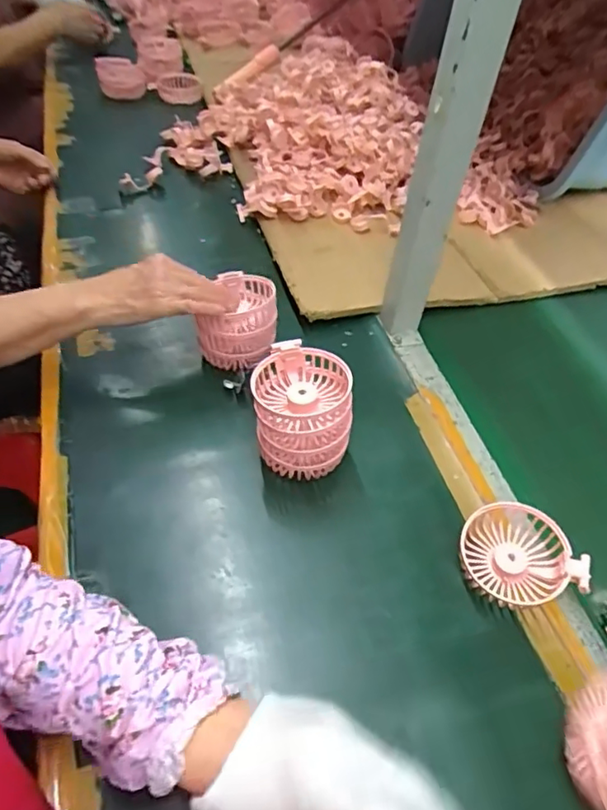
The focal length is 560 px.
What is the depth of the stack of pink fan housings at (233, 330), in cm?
64.1
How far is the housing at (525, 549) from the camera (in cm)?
48.8
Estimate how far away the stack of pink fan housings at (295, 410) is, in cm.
54.6
